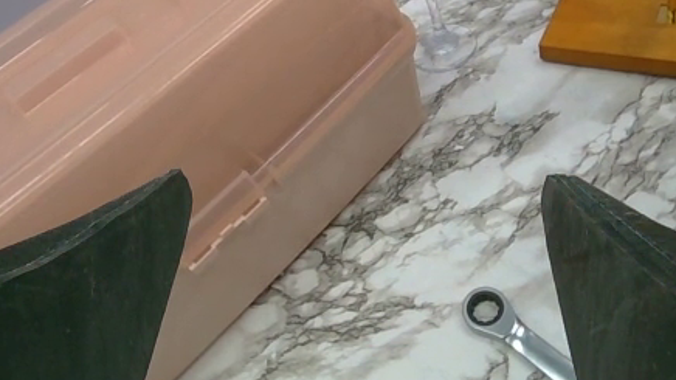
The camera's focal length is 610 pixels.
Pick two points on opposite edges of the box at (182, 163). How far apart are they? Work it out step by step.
Real span ≈ 26.5 cm
Edge pixels: (33, 14), (285, 266)
Apparent span = √((285 - 33)² + (266 - 14)²) = 356 px
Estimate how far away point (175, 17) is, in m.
0.400
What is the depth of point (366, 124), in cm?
48.0
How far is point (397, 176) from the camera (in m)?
0.531
